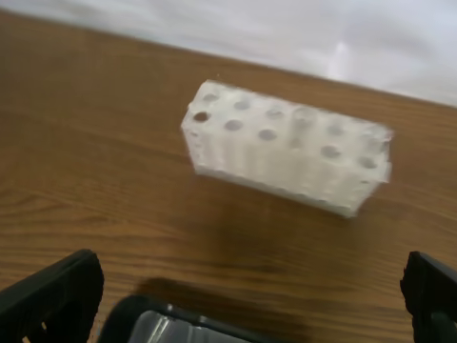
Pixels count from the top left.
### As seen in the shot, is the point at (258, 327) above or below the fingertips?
Below

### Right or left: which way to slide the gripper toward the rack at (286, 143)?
Right

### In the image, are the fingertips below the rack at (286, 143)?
Yes

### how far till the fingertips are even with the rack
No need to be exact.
0.17 m

